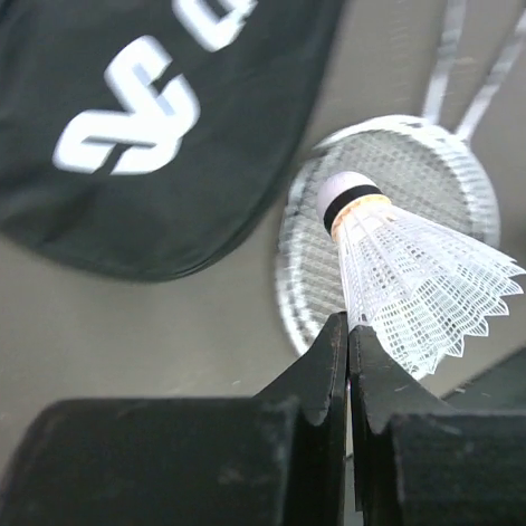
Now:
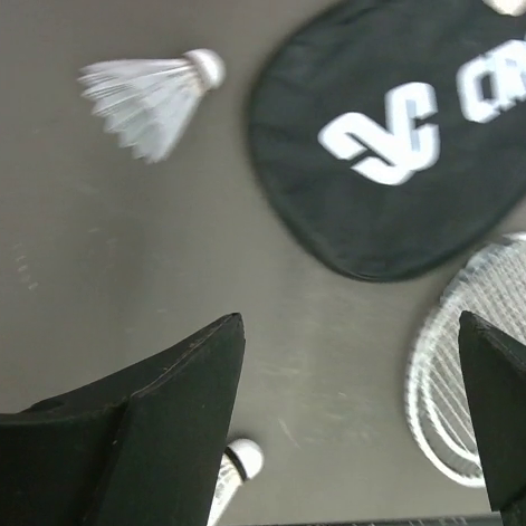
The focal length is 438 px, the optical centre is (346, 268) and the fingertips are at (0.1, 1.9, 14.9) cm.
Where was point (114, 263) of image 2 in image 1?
out of view
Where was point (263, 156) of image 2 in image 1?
[2, 216]
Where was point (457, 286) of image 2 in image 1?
[291, 224]
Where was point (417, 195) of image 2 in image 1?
[199, 160]
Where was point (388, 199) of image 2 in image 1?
[169, 181]
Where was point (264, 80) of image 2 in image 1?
out of view
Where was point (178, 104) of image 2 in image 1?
out of view
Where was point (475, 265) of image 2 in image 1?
[298, 193]
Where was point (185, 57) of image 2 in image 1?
out of view
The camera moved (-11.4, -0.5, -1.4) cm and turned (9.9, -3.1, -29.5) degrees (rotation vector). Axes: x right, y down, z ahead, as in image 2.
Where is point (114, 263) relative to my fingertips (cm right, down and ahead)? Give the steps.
Match in image 1: out of view, so can't triangulate
Depth: about 28.6 cm
Right of the camera: about -15.3 cm
Down from the camera: about -0.4 cm
From the fingertips = (right, down, depth) - fingertips = (-15.3, -0.4, 28.6) - (0.1, 1.9, 14.9) = (-15.4, -2.3, 13.7) cm
If I closed now, would that point be between the fingertips? no
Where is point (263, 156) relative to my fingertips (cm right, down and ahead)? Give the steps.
Match in image 1: (2, 216)
Lens distortion: small
Without the rotation = (2, 216) rotated by (-9.9, 3.1, 29.5) degrees = (95, 144)
Shift in x = 95 - 263 = -168 px
Pixels from centre = 95 - 346 = -251 px
Depth = (focal length * move right - pixels from centre * move ahead) / shift = (438 * (-11.4) - (-251) * (-1.4)) / (-168) = (-4993.2 - 351.4) / (-168) = -5344.6 / (-168) = 31.8 cm
Right of the camera = (x - centre x) * depth / focal length = (263 - 346) * 31.8 / 438 = -6.0 cm
Down from the camera = (y - centre y) * depth / focal length = (156 - 268) * 31.8 / 438 = -8.1 cm
From the fingertips = (right, down, depth) - fingertips = (-6.0, -8.1, 31.8) - (0.1, 1.9, 14.9) = (-6.1, -10.0, 16.9) cm
If I closed now, would that point be between the fingertips? no
